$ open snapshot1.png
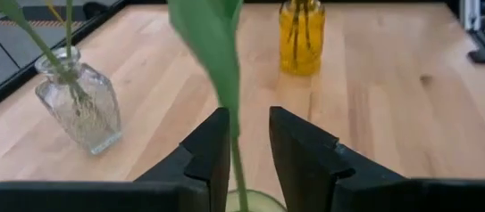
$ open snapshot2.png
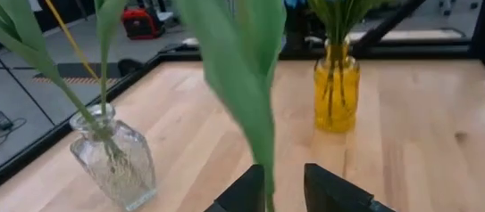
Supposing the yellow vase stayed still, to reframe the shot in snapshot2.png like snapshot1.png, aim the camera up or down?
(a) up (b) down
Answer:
b
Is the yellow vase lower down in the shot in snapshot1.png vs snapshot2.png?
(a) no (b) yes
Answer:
a
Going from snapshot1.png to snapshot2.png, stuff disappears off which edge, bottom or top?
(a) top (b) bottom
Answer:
b
